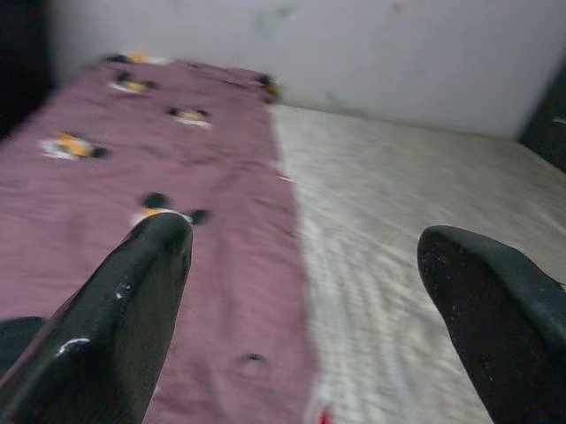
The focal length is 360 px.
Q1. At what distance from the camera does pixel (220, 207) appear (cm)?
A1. 73.4 cm

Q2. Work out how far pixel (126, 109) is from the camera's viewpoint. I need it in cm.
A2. 98.5 cm

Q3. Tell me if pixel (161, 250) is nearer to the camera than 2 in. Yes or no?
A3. No

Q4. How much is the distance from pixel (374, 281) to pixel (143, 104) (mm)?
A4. 800 mm

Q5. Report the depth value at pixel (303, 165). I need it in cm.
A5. 99.3 cm

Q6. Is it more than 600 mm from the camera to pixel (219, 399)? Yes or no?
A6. No

